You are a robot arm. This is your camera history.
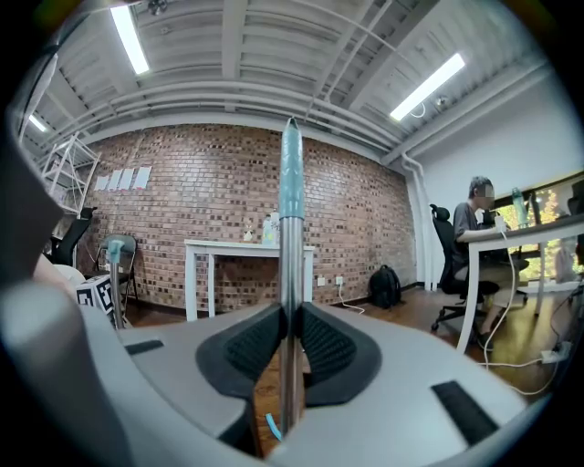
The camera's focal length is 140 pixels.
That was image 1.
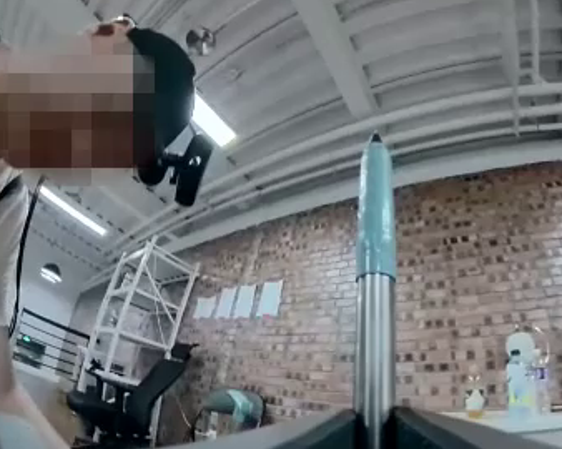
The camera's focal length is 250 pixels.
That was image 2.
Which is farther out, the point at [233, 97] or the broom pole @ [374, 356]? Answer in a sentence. The more distant is the point at [233, 97].
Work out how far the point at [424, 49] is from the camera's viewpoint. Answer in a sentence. It's 153.4 cm away.
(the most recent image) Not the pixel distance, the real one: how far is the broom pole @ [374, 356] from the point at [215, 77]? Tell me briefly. ~264.1 cm
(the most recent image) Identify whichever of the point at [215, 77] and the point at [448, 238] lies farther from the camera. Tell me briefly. Looks like the point at [215, 77].
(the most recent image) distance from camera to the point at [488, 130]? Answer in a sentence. Its depth is about 136.3 cm.
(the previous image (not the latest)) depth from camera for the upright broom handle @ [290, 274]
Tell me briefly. About 10.7 cm.
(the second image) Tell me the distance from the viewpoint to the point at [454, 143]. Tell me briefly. Roughly 172.8 cm.
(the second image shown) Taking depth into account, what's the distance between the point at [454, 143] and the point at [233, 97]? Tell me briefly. Around 197.6 cm.
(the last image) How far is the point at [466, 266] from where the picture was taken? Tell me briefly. Looks like 113.8 cm.
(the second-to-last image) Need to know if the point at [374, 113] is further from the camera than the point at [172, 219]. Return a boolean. True
